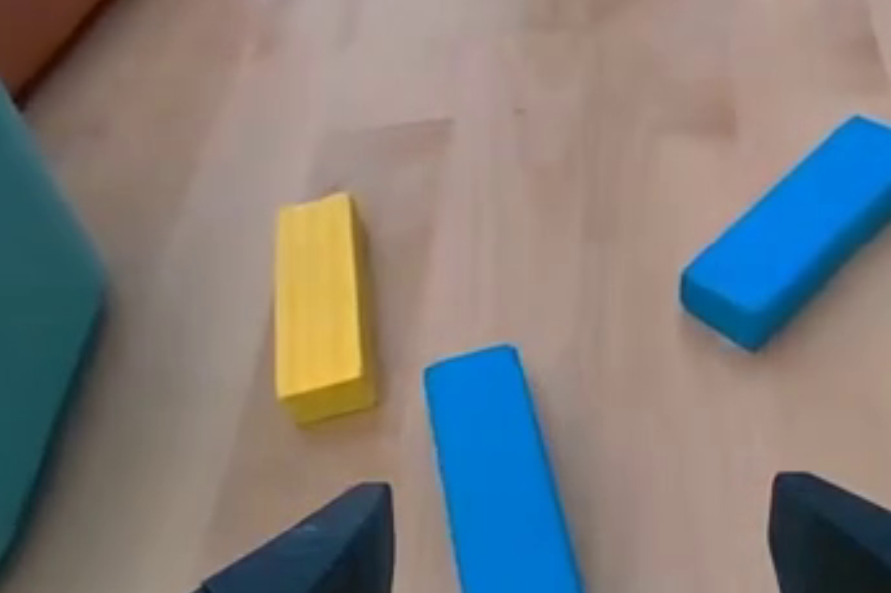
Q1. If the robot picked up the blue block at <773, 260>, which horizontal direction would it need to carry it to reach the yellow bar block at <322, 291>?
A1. left

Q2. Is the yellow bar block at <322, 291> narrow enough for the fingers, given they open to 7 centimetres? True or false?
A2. true

